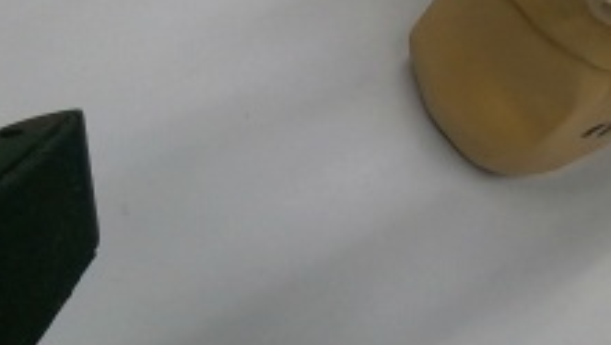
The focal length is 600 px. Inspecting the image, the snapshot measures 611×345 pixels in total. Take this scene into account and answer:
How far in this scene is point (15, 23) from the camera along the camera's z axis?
19.2cm

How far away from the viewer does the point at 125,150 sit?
0.593 feet

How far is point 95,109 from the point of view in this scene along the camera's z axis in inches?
7.27

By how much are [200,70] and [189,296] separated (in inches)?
2.86

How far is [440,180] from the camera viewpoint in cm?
19.1

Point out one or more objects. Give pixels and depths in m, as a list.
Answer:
- tan bear-faced pen holder [570, 56]: 0.142 m

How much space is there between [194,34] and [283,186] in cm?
6.1

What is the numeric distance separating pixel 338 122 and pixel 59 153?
0.122 metres

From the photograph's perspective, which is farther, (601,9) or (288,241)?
(288,241)

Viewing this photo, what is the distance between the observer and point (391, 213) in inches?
7.26

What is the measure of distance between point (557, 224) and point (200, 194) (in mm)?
113

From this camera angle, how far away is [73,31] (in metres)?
0.194

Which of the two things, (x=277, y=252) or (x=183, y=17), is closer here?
(x=277, y=252)

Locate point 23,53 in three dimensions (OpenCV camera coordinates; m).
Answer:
(-0.087, -0.037, 0.189)

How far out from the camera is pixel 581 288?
183 mm

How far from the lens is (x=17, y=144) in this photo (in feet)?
0.258

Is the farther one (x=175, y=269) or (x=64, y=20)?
(x=64, y=20)

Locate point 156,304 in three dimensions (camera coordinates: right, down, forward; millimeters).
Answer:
(-39, 35, 164)
